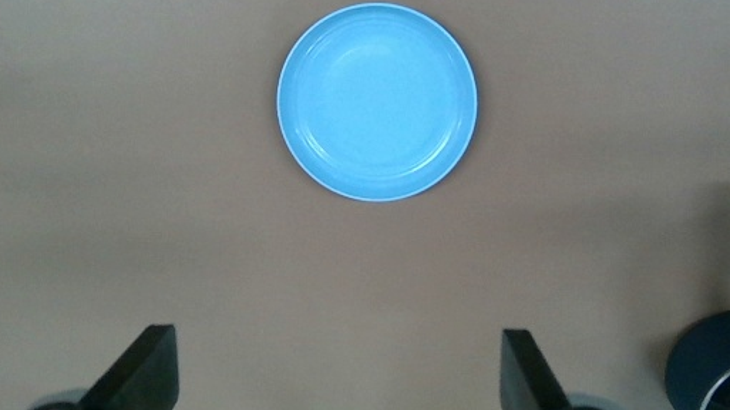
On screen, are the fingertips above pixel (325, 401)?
Yes.
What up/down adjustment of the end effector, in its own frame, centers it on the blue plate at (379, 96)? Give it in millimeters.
up: 59
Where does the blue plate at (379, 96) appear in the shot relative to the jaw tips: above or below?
Above.
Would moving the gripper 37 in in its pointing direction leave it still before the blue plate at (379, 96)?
No.
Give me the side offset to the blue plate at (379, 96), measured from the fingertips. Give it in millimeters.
right: 13
